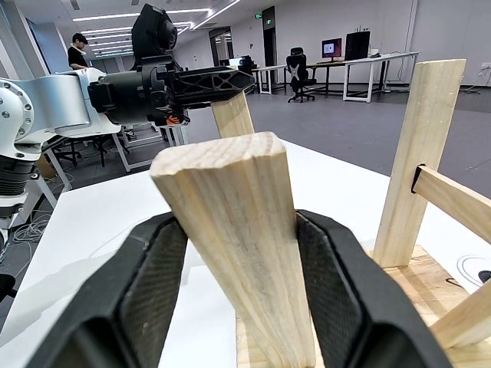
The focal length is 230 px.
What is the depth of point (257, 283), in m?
0.111
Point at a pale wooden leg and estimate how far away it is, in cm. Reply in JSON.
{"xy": [437, 80], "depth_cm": 19.5}
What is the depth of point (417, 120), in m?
0.218
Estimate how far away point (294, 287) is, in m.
0.116
